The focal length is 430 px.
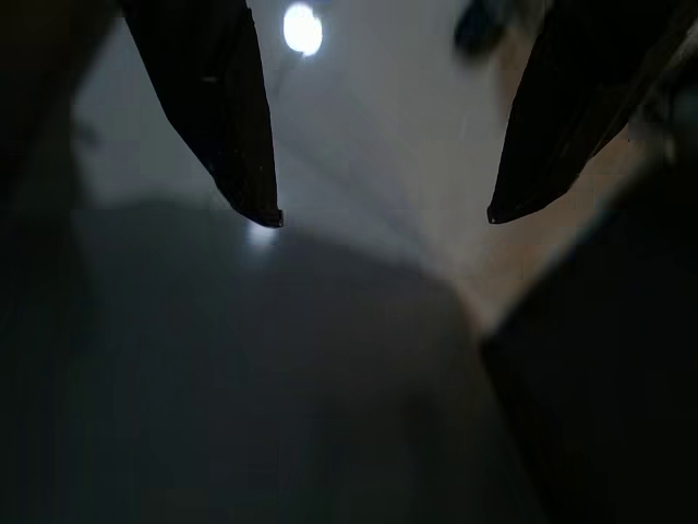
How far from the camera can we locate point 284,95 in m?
0.666

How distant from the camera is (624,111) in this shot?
0.237 ft

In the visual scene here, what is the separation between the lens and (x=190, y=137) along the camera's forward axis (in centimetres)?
8.0

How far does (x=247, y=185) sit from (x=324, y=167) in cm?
62.5

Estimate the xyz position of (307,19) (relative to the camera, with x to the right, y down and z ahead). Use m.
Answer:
(-0.064, -0.371, 0.625)

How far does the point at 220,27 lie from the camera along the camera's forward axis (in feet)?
0.220

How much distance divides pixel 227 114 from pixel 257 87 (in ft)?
0.049

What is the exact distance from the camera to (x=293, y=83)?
0.657 m

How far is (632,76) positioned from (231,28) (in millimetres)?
64

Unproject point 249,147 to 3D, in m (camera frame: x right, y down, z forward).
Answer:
(-0.020, -0.025, 0.086)

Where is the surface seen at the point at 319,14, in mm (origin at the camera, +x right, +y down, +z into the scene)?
(-46, -373, 619)

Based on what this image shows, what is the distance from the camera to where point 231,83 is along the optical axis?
73 millimetres

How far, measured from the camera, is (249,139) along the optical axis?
85 millimetres

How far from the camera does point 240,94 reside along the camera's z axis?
0.254 feet

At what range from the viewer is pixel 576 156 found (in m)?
0.081

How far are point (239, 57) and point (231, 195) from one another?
3.0 cm

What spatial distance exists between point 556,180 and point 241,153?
63 millimetres
